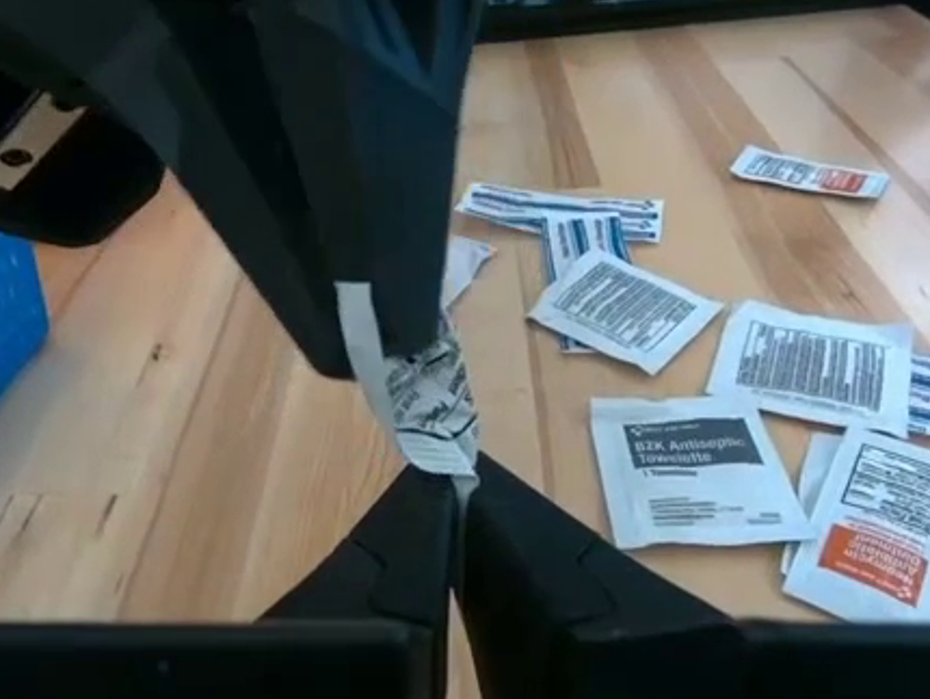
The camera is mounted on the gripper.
The z-distance from the camera to the small white packet located at (x=695, y=479) is 8.2in.
The white printed packet located at (x=820, y=368) lies at roughly 9.2in from the camera.
The width across the small white packet located at (x=695, y=479) works out to 2.1in.
